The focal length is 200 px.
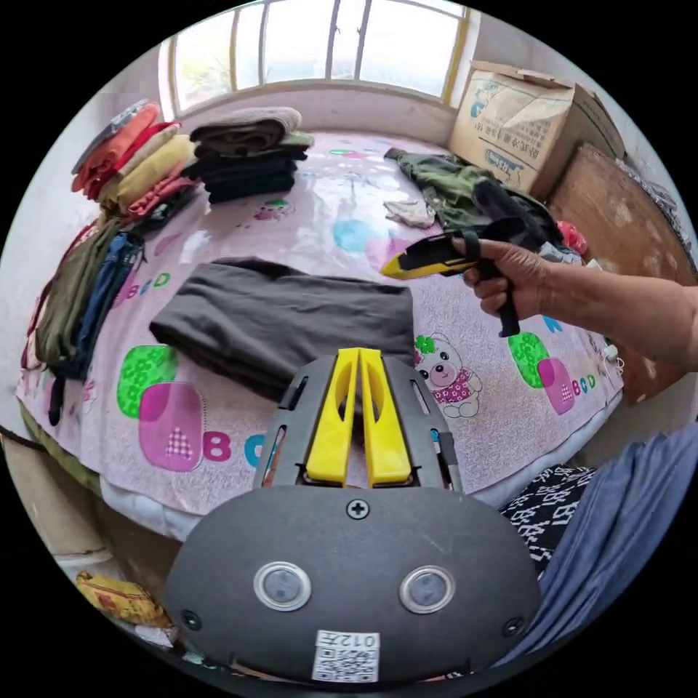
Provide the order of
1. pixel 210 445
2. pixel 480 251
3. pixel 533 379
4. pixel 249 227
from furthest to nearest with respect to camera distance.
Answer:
pixel 249 227, pixel 533 379, pixel 210 445, pixel 480 251

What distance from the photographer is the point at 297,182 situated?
0.590m

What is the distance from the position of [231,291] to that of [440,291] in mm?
413

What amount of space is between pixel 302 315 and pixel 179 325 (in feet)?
0.651

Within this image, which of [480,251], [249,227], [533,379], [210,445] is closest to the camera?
[480,251]

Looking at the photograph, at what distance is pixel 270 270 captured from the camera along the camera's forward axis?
0.334 meters

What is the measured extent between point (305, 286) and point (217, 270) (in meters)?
0.171

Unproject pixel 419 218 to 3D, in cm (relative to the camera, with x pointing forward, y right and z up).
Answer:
(51.2, 19.9, 40.5)

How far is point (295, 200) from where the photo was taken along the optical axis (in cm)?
52.5

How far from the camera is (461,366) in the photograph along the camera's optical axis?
13.46 inches

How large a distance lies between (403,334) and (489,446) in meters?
0.245

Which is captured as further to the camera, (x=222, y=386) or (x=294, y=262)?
(x=294, y=262)

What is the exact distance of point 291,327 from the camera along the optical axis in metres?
0.281

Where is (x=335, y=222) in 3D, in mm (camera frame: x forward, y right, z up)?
(479, -44, 351)

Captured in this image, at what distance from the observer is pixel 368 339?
1.007ft

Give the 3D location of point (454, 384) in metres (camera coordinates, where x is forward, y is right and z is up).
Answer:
(0.323, 0.175, -0.052)

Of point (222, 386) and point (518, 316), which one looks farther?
point (222, 386)

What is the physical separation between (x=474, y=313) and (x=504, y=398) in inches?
7.58

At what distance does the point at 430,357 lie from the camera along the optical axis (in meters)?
0.343

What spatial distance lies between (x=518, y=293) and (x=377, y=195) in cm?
62.0

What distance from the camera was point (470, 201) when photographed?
50.1cm

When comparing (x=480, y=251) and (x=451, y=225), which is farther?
(x=451, y=225)

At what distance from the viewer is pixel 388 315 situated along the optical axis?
1.093ft
